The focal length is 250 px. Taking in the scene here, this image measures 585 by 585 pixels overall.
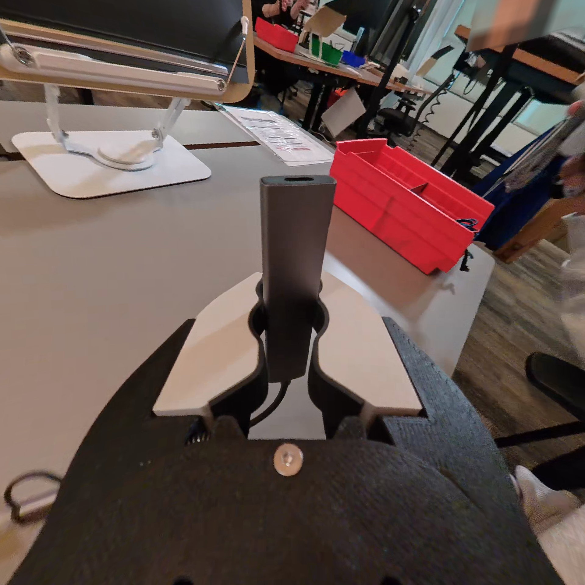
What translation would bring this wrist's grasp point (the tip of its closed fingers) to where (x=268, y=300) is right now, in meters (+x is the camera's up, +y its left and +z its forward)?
(-0.014, 0.008, -0.048)

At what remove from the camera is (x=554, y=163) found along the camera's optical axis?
51.55 inches

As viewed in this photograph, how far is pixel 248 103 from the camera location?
232.9 cm

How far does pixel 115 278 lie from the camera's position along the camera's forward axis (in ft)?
0.847

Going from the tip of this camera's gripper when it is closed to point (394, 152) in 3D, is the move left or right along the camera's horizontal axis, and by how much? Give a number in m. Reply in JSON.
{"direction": "right", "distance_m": 0.238}

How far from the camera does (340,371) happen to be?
0.237 feet

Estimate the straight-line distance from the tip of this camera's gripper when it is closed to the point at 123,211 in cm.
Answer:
29.8

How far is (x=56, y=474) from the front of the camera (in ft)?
0.521

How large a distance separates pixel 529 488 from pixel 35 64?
29.03 inches

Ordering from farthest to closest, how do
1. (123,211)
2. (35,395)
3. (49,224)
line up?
(123,211) > (49,224) > (35,395)

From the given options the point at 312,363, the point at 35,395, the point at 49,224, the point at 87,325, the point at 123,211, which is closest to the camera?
the point at 312,363

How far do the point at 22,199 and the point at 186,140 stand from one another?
0.304 meters

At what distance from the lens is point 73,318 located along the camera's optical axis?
0.221 m

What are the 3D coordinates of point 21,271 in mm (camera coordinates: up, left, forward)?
(20, 256, 232)

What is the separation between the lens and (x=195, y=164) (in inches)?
17.32

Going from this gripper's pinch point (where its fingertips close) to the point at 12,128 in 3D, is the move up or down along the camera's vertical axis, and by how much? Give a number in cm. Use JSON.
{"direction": "up", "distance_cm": 22.8}

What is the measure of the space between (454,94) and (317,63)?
13.004 feet

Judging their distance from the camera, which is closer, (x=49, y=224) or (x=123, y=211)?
(x=49, y=224)

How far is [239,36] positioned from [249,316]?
42.0cm

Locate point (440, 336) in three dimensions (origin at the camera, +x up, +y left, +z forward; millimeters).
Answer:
(-64, -215, 357)

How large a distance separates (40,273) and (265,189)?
28.9 cm

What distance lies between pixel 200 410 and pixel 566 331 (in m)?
2.917

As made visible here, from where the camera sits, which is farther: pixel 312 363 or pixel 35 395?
pixel 35 395

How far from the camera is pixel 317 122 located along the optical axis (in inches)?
124.09

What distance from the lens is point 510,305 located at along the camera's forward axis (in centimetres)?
194.0

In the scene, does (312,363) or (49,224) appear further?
(49,224)

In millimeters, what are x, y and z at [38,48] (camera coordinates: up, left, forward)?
(204, 213, 206)
